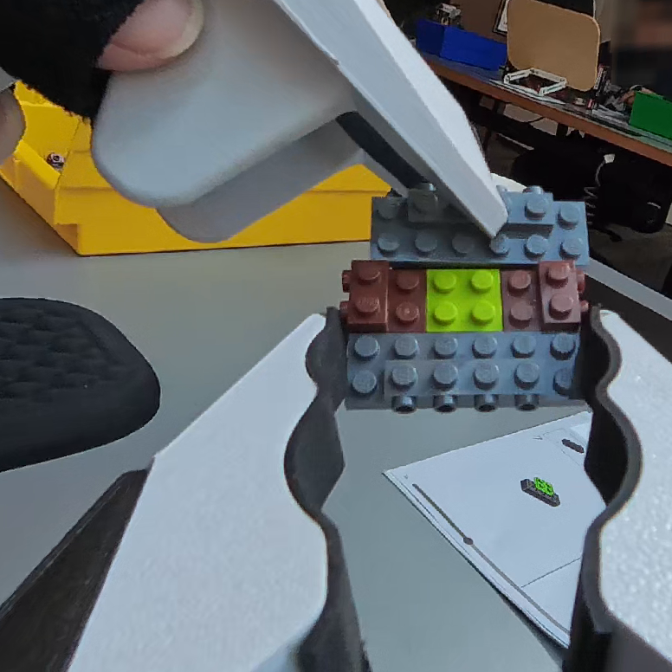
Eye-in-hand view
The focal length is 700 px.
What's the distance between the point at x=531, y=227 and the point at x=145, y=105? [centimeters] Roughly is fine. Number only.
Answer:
8
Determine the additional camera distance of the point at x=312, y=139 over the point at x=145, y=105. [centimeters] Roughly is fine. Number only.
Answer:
3
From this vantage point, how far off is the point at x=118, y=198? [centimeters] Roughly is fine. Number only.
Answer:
52
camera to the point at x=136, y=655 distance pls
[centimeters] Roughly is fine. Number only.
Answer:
7
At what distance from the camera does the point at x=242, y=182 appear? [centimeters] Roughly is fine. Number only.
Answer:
17
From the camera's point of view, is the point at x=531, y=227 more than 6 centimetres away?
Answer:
Yes
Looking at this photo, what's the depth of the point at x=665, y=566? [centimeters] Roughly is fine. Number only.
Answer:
7
